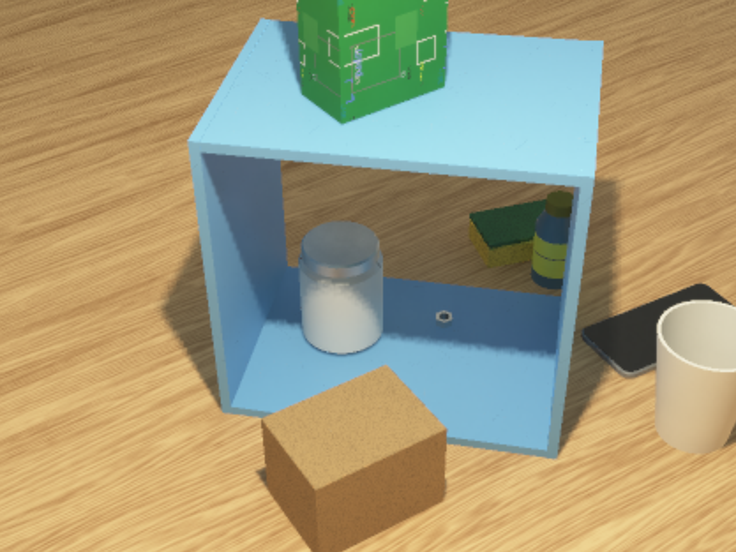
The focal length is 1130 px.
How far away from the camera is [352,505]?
90.4 centimetres

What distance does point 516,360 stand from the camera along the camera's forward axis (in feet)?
3.604

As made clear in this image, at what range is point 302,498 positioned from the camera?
90.3 centimetres

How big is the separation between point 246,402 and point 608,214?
499 millimetres

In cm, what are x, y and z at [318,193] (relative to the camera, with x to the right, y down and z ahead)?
(-5.9, -9.9, 134.6)

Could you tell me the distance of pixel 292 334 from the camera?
1132 mm

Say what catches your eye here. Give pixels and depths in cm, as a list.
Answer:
- sponge (505,233): 122.1 cm
- bottle (551,240): 116.1 cm
- box (353,461): 89.0 cm

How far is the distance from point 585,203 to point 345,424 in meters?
0.263

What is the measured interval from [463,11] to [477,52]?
2.548 feet

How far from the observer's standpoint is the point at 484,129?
880 millimetres

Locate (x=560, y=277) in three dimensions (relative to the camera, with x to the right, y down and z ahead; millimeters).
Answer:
(201, 2, 1188)

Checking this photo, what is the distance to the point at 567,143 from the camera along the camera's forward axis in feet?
2.829

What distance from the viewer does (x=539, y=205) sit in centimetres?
126.1

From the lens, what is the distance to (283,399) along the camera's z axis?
105.9 cm

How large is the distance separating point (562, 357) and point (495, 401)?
136mm
